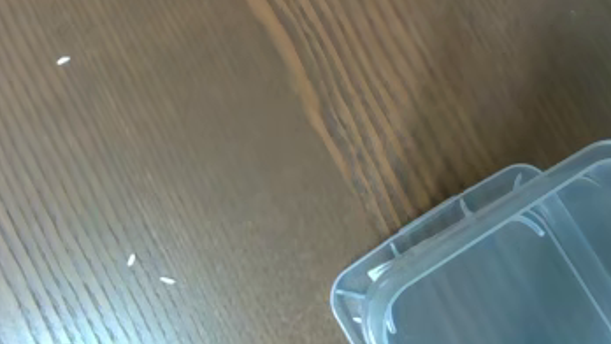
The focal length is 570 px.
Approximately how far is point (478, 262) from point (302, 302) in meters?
0.10

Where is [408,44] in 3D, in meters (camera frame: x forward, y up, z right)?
(0.334, 0.075, 0.061)

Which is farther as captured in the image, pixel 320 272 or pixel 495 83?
pixel 495 83

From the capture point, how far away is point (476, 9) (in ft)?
1.11

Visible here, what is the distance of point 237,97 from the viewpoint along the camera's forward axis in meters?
0.32

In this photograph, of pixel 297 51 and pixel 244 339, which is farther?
pixel 297 51

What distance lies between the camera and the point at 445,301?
0.31 meters

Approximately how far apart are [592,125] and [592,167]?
13.4 cm

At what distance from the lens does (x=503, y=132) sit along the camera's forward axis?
32.9 centimetres

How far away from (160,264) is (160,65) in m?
0.11

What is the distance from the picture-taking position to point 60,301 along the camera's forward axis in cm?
30.3

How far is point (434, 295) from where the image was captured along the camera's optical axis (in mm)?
308

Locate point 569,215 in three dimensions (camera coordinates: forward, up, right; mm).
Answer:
(314, -25, 152)

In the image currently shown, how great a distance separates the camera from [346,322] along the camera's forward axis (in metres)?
0.31

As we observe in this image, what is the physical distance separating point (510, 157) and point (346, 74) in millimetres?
107

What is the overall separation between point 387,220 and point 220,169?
0.315ft

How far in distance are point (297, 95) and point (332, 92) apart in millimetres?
20

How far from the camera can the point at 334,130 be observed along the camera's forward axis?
324 millimetres

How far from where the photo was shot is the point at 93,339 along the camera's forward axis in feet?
0.99

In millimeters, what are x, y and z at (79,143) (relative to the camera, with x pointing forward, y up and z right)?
(316, 15, -120)
